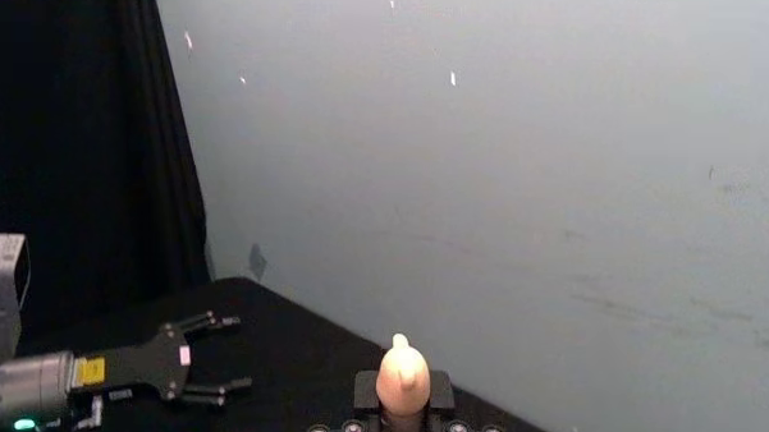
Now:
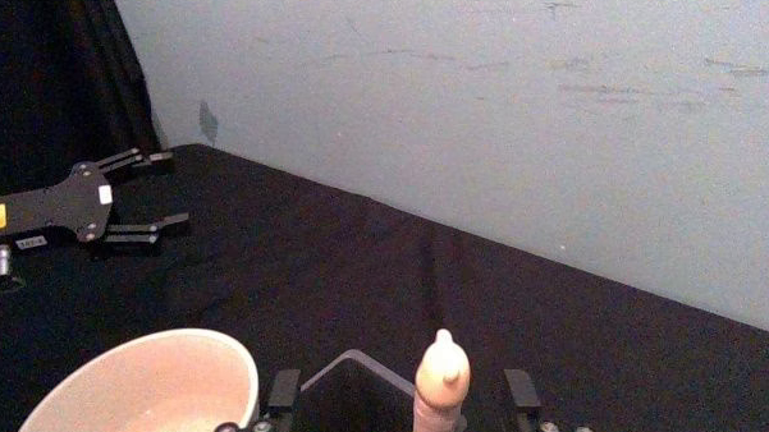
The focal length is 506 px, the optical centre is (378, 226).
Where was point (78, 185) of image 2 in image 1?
[164, 346]
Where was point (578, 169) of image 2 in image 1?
[589, 365]
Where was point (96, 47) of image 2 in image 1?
[169, 187]
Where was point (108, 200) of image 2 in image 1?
[187, 361]
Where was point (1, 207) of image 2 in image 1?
[101, 361]
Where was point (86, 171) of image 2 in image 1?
[170, 332]
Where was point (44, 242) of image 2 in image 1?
[130, 394]
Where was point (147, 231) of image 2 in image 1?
[217, 393]
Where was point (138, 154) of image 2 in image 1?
[212, 317]
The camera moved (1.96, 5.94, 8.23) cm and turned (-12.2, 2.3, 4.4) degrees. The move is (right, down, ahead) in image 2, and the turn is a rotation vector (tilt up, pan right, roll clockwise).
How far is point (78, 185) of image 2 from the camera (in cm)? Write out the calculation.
Same point in image 1: (164, 346)
Lens distortion: small
With the camera's turn undone = (164, 346) rotated by (12.2, -2.3, -4.4) degrees = (152, 254)
Parallax in x = 152 − 78 = 74 px
Pixels from centre = 152 − 378 = -226 px
Depth = (focal length × move right − pixels from centre × move ahead) / parallax = (506 × 1.96 − (-226) × 8.23) / 74 = (991.76 − (-1859.98)) / 74 = 2851.74 / 74 = 38.5 cm
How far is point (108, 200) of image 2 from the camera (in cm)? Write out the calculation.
Same point in image 1: (187, 361)
Lens distortion: small
With the camera's turn undone = (187, 361) rotated by (12.2, -2.3, -4.4) degrees = (177, 266)
Parallax in x = 177 − 108 = 69 px
Pixels from centre = 177 − 378 = -201 px
Depth = (focal length × move right − pixels from centre × move ahead) / parallax = (506 × 1.96 − (-201) × 8.23) / 69 = (991.76 − (-1654.23)) / 69 = 2645.99 / 69 = 38.3 cm
